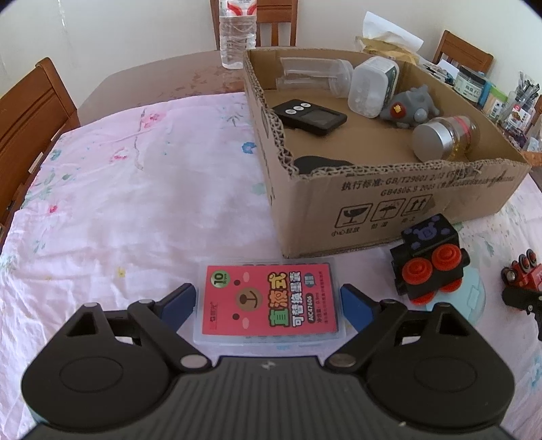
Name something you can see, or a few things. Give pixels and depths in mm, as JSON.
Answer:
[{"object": "red bear-face card", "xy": [269, 301], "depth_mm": 143}, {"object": "grey toy", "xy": [410, 108], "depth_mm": 215}, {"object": "black remote", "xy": [310, 117], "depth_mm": 227}, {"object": "jar", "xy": [444, 137], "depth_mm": 174}]

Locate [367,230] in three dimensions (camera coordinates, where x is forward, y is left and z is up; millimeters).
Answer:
(153, -63, -2)

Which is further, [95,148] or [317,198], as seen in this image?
[95,148]

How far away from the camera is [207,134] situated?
0.25m

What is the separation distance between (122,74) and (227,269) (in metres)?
0.56

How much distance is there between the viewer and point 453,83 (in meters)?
0.44

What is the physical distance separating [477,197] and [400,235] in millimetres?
79

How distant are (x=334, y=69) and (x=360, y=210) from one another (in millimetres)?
223

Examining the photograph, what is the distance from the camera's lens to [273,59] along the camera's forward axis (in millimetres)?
260

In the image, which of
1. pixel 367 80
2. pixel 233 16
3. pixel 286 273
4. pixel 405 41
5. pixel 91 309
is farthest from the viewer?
pixel 405 41

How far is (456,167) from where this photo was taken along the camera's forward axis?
11.8cm

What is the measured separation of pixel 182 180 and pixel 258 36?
1.08 metres

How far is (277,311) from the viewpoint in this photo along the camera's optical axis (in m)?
0.14

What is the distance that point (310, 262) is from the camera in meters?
0.16

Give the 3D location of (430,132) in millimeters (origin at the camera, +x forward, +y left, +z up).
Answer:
(181, -146, 86)

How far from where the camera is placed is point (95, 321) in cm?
7.1

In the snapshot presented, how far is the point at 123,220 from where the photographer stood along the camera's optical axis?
0.18m
